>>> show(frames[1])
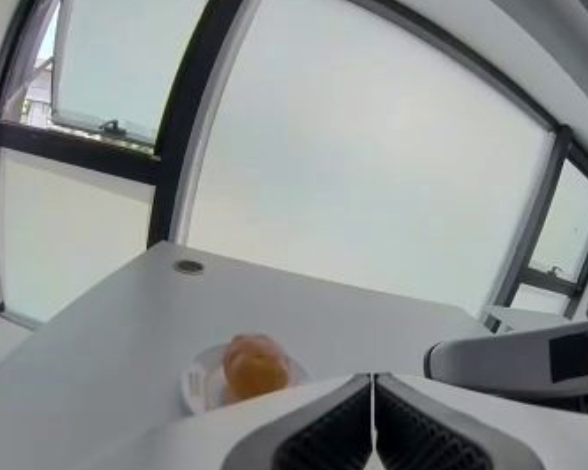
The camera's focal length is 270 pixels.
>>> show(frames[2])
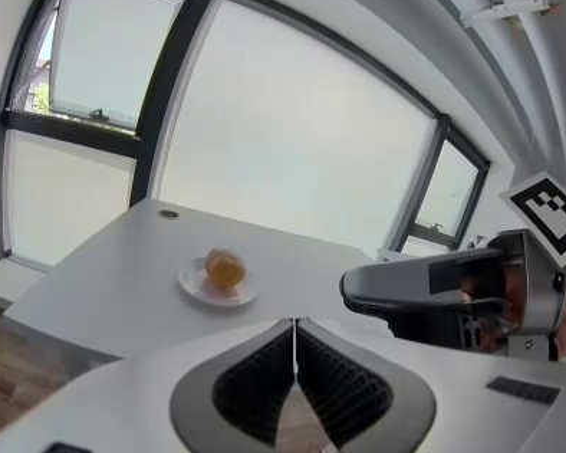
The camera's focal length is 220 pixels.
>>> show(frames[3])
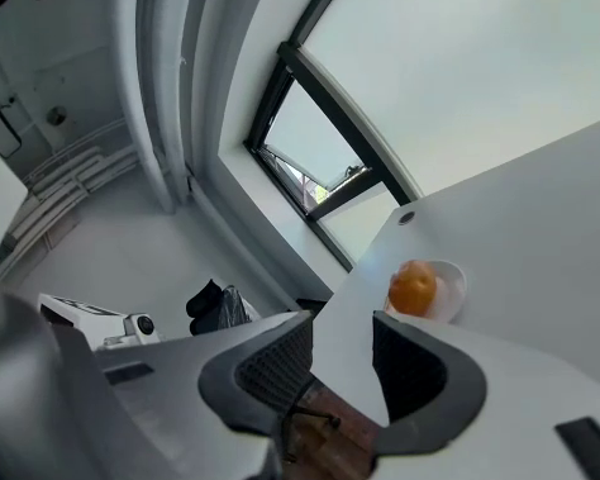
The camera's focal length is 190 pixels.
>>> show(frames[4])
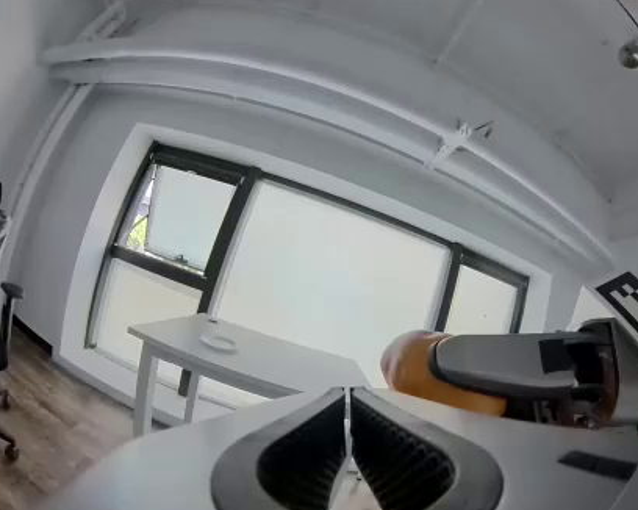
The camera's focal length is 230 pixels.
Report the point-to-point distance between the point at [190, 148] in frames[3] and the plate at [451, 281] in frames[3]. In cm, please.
~200.0 cm
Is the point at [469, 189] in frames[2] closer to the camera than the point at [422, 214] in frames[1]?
nope
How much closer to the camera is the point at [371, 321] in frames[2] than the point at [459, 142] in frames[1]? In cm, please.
56.7 cm
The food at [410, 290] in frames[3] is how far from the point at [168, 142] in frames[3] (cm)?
~164.5 cm
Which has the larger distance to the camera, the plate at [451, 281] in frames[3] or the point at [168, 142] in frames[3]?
the point at [168, 142] in frames[3]
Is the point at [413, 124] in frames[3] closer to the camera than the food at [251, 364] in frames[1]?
nope
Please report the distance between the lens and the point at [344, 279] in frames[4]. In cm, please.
~168.9 cm
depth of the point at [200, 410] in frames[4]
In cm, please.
~133.1 cm
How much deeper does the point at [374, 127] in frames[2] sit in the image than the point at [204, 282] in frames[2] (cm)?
~81.4 cm
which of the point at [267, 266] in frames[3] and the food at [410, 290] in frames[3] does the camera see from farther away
the point at [267, 266] in frames[3]
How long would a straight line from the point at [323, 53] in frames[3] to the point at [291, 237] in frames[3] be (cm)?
~129.1 cm
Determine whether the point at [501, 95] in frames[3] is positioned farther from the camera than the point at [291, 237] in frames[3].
nope
